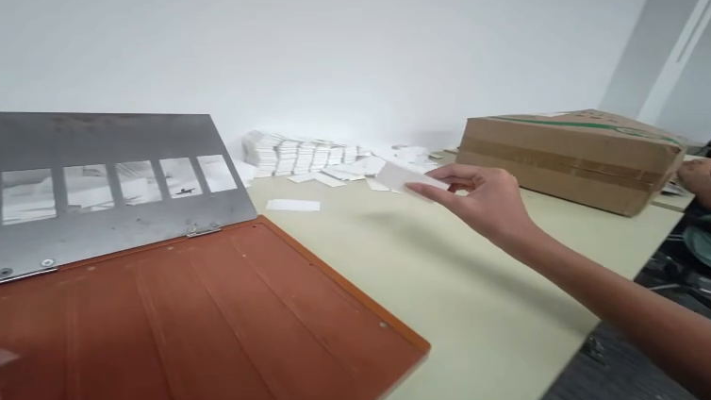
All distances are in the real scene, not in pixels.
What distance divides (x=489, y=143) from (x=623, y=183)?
256 mm

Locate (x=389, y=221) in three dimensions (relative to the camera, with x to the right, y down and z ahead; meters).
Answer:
(0.048, 0.040, 0.461)

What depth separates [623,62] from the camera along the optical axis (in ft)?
5.296

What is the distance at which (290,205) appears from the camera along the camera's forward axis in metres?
0.484

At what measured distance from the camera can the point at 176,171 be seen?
20.08 inches

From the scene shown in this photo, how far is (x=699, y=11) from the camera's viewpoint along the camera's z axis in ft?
4.514

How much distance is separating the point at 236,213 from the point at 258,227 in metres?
0.037

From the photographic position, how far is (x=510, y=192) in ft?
0.974

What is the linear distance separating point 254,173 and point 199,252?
292mm

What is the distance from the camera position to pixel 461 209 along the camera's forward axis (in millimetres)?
303

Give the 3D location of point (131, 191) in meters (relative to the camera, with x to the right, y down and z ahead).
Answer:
(-0.306, -0.015, 0.394)

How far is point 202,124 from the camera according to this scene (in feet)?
1.369

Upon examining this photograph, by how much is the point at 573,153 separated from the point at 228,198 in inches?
25.90

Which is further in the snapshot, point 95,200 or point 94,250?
point 95,200

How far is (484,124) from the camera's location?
69.8 centimetres

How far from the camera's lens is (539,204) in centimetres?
71.7

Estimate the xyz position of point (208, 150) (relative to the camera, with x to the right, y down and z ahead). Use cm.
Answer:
(-21.2, -9.4, 40.5)

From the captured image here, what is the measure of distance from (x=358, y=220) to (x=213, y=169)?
29.3 cm

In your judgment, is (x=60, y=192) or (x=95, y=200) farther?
(x=95, y=200)

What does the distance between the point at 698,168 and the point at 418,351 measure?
1.256 meters
